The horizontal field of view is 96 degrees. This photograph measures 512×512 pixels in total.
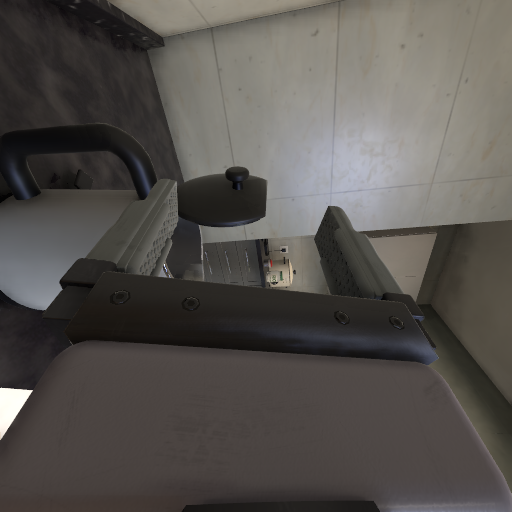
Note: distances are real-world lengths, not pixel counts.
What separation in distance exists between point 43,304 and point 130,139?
0.703 ft

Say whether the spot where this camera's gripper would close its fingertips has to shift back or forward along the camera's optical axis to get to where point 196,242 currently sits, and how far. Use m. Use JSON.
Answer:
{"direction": "forward", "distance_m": 0.191}

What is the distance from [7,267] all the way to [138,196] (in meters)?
0.147

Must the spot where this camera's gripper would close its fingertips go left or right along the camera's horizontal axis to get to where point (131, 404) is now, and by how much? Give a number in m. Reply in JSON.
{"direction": "left", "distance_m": 0.020}

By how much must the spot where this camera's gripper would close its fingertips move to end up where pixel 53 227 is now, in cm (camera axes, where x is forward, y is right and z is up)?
(7.8, -20.0, 0.0)

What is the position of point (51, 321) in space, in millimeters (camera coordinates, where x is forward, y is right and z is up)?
(62, -56, -18)

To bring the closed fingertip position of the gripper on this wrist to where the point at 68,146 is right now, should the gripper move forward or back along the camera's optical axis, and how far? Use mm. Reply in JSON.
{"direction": "forward", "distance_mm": 59}

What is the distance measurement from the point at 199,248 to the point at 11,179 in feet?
0.683

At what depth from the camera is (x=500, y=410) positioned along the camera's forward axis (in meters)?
1.616

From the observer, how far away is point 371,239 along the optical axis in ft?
5.874

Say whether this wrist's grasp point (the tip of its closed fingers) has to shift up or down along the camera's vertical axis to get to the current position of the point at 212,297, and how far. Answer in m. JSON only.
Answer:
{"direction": "down", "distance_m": 0.040}

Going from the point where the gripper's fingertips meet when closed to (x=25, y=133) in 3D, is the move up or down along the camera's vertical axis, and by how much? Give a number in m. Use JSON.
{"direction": "up", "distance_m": 0.083}

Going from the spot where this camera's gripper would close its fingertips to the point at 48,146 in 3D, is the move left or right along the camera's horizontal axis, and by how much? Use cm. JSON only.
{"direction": "left", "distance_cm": 18.9}

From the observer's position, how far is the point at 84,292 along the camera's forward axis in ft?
0.227

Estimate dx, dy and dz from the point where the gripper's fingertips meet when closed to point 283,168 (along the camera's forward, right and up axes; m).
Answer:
(0.559, 0.088, 0.243)

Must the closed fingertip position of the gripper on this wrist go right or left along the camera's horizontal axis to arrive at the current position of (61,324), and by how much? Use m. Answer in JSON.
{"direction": "left", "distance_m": 0.052}

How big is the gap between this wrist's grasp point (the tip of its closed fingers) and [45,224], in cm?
22.4

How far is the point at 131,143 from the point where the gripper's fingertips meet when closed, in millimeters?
147

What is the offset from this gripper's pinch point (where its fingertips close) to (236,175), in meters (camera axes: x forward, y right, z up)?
(0.066, -0.016, 0.048)

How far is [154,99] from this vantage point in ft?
1.984
